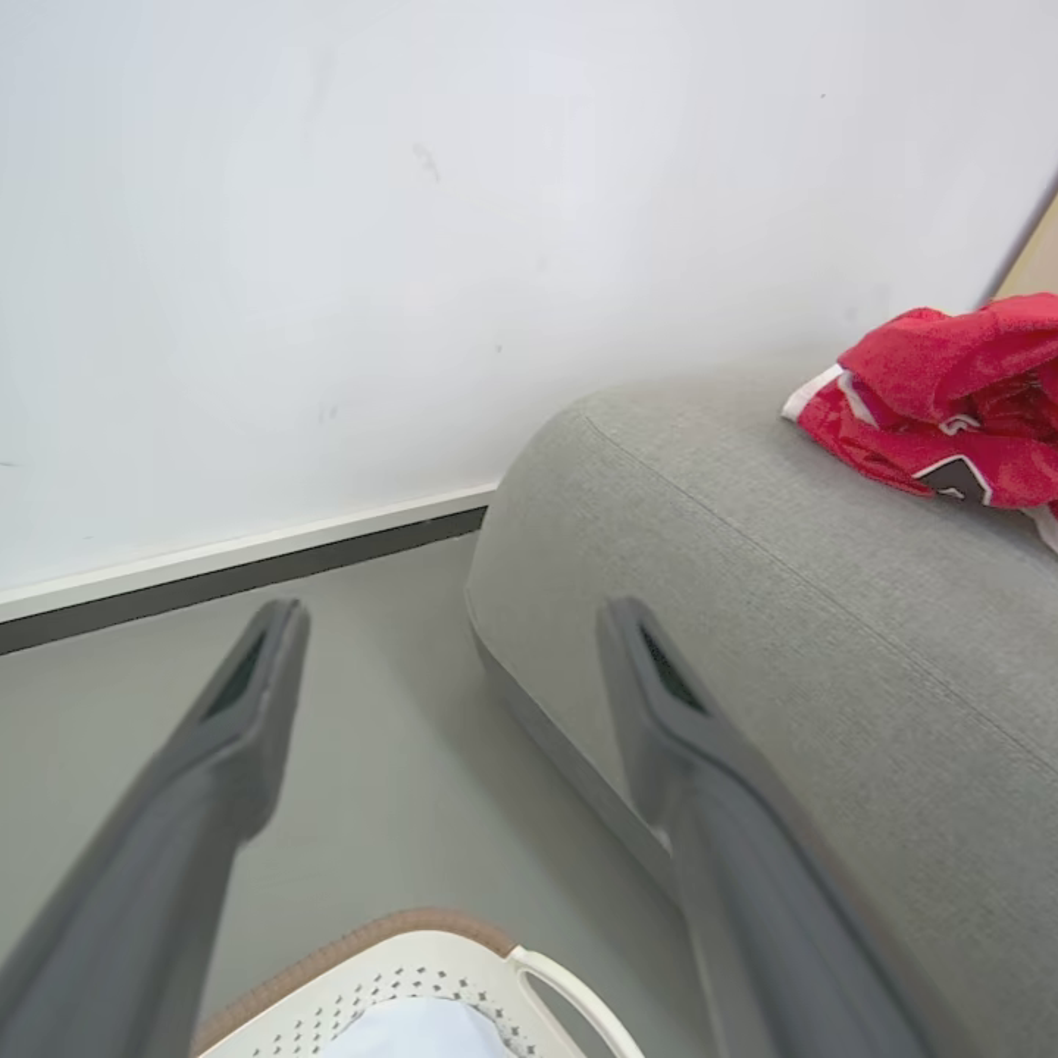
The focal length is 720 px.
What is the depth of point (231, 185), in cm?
53.6
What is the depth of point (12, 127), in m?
0.441
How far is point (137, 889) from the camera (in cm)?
6.4
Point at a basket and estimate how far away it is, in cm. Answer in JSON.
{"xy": [425, 952], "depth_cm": 41.2}
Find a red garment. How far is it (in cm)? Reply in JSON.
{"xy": [986, 406], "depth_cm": 42.0}
